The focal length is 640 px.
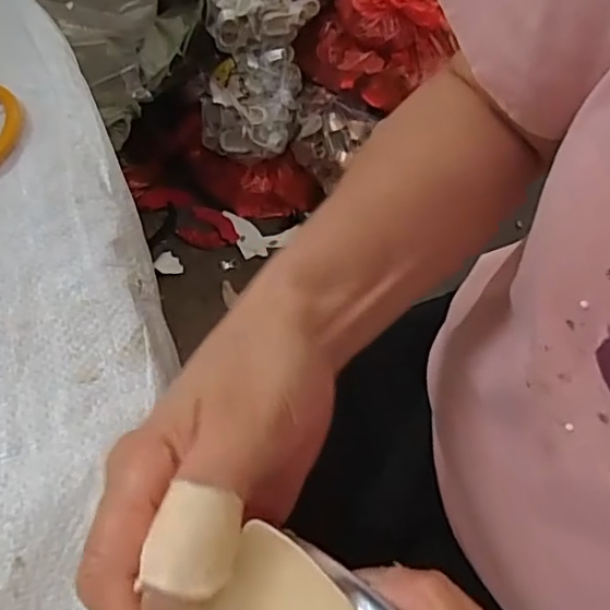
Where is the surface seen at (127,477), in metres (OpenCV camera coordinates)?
(-0.051, 0.047, 0.189)

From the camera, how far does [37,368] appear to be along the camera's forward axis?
0.29 m

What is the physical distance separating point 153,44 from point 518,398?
967 mm

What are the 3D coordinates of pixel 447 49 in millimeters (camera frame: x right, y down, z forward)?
(265, -476, 1130)

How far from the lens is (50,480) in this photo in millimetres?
268

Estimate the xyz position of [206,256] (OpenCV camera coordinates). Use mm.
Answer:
(-184, -95, 1181)

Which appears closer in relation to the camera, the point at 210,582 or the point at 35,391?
the point at 210,582

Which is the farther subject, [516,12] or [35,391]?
[35,391]

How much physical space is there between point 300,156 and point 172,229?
0.28 metres

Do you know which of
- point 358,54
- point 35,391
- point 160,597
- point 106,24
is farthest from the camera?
point 358,54

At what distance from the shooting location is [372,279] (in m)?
0.27

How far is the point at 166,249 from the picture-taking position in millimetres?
1162

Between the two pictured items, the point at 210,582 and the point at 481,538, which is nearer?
the point at 210,582

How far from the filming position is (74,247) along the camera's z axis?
1.070ft

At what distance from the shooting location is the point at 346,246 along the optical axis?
0.26m

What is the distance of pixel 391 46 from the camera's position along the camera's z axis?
3.462 feet

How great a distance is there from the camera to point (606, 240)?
21.3 centimetres

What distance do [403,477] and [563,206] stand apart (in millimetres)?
224

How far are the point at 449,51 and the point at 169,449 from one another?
1.11m

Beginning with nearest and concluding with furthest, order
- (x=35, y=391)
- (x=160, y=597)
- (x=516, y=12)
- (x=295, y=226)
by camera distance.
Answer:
(x=160, y=597), (x=516, y=12), (x=35, y=391), (x=295, y=226)

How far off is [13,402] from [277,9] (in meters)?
0.94

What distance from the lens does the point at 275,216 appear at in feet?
4.12

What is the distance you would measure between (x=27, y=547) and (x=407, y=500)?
0.730 ft
